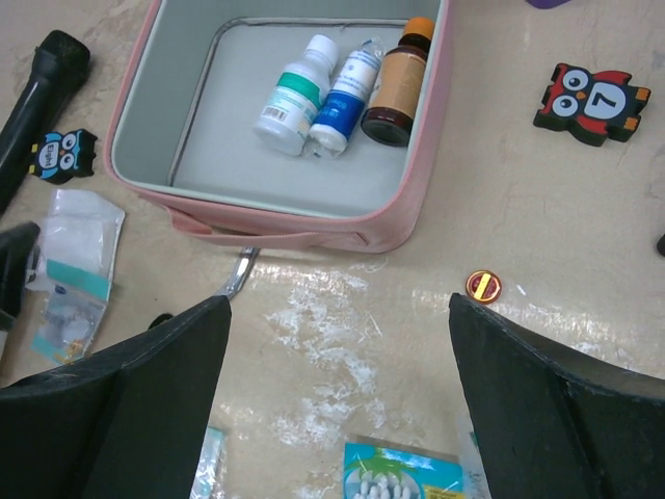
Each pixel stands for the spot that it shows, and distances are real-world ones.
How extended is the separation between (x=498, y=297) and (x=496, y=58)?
207 mm

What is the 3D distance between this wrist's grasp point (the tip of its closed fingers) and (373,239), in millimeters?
154

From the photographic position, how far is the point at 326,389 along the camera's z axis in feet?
1.072

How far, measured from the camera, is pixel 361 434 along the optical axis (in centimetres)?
31.3

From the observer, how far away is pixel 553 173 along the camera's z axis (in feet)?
1.046

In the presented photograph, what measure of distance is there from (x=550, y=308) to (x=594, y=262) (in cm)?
4.7

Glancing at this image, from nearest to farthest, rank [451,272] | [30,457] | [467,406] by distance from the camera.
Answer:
1. [30,457]
2. [467,406]
3. [451,272]

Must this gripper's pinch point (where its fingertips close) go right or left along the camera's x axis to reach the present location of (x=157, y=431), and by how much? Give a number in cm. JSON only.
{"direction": "left", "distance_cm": 4.1}

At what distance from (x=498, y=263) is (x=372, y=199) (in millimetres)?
113

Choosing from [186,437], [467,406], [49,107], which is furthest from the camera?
[49,107]

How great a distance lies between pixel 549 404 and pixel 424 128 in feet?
0.722

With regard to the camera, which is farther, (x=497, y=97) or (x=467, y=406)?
(x=497, y=97)

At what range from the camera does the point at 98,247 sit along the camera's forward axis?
1.292 ft

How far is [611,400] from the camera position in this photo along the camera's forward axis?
0.060 meters

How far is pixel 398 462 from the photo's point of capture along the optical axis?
292 mm

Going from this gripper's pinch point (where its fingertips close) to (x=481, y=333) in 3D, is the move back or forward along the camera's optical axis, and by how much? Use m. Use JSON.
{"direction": "back", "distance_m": 0.034}

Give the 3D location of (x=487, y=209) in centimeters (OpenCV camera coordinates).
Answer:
(11.7, -3.7, 32.5)

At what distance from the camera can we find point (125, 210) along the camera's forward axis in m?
0.414

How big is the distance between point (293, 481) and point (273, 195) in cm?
23.7

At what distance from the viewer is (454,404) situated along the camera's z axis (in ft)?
0.989

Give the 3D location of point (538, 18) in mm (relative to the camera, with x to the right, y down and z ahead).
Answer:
(171, -205, 349)

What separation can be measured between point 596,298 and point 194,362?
0.944ft

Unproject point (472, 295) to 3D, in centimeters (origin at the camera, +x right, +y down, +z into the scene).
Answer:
(9.9, 3.0, 30.9)

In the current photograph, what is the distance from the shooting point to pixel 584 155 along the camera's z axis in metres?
0.316

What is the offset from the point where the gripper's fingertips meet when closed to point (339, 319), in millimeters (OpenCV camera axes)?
(0, 34, 187)

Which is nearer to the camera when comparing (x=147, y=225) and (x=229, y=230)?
(x=229, y=230)

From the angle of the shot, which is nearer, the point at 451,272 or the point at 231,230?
the point at 451,272
